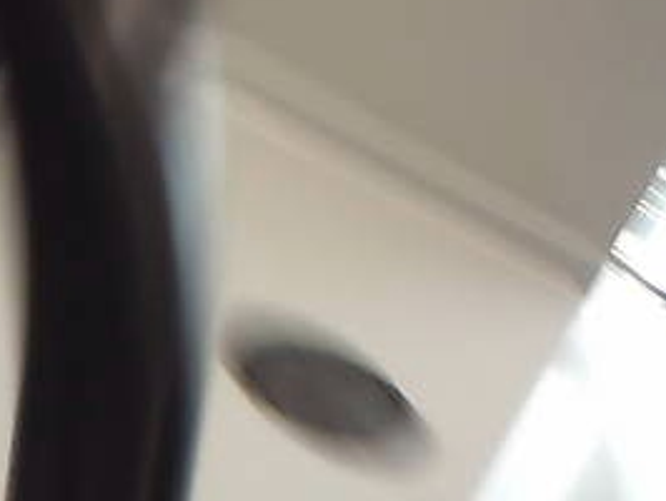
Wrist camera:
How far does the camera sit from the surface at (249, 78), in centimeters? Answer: About 138.6 cm.
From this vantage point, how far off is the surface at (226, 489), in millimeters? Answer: The depth is 712 mm.
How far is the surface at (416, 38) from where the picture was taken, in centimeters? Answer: It's roughly 134.5 cm from the lens.
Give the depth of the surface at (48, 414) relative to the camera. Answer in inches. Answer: Depth: 5.3 in.
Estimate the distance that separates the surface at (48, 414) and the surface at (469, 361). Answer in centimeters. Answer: 94.6 cm
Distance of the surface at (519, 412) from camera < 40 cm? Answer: No.
